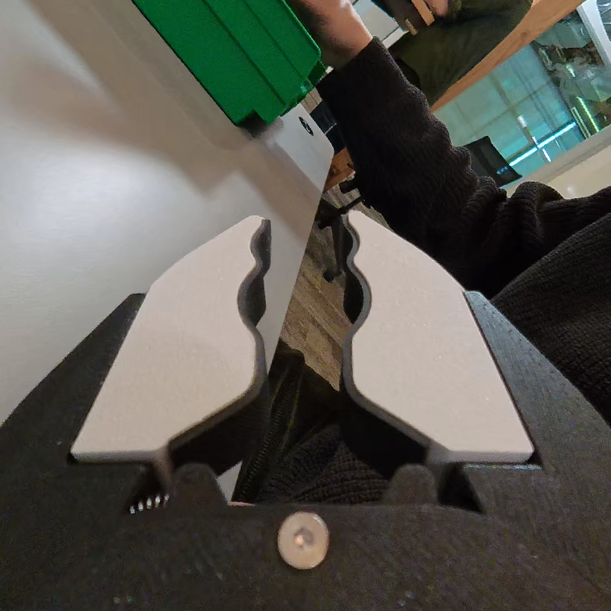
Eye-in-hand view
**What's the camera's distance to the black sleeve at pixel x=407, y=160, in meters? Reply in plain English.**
Looking through the camera, the black sleeve at pixel x=407, y=160 is about 0.45 m away.

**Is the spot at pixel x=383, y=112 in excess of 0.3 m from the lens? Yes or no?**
yes

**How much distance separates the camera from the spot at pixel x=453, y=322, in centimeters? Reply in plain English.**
The spot at pixel x=453, y=322 appears at a camera distance of 9 cm.

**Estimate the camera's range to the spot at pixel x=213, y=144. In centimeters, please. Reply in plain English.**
From the lens, the spot at pixel x=213, y=144 is about 32 cm away.

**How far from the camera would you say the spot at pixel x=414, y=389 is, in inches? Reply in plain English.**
The spot at pixel x=414, y=389 is at a depth of 3 in.

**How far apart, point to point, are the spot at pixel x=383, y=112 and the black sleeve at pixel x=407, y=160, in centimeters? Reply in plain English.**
Measured point to point, the spot at pixel x=383, y=112 and the black sleeve at pixel x=407, y=160 are 6 cm apart.

